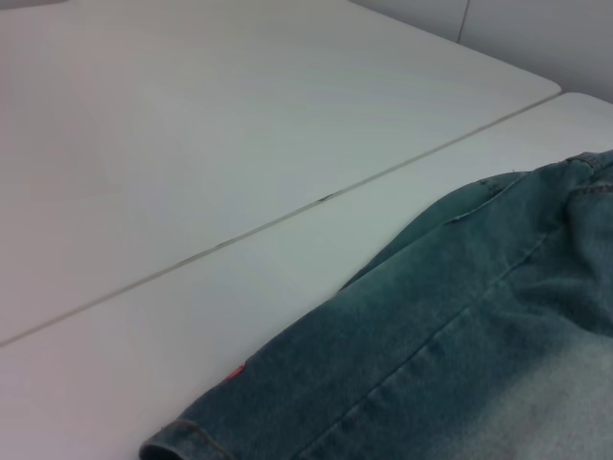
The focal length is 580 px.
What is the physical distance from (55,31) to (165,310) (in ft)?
1.771

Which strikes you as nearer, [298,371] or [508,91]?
[298,371]

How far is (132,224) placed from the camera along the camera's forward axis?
0.445 m

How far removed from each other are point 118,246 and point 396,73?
480 mm

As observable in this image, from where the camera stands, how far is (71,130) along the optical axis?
1.808 feet

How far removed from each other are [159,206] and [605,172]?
35.5cm

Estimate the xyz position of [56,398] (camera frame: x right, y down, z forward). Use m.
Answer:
(-0.130, 0.088, 0.315)

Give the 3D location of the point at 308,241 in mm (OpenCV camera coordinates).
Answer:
(6, 6, 450)

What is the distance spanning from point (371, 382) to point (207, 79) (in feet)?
1.557

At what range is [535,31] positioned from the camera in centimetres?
81.1

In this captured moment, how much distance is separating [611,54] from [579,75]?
0.152 ft

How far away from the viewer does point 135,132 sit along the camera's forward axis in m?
0.562

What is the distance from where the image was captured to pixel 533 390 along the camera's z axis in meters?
0.317

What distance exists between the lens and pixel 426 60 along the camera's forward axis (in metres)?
0.814

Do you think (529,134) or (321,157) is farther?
(529,134)

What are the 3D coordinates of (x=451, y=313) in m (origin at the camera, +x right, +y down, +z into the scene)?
(0.094, 0.050, 0.366)

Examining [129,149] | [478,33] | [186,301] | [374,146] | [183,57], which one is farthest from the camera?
[478,33]

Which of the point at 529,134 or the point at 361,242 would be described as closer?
the point at 361,242

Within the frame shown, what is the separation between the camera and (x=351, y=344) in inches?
13.15

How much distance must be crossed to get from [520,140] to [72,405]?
0.522 m

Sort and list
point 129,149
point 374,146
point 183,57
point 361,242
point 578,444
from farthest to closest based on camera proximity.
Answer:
point 183,57
point 374,146
point 129,149
point 361,242
point 578,444

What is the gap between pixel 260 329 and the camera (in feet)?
1.216

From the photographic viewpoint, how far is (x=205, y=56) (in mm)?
744
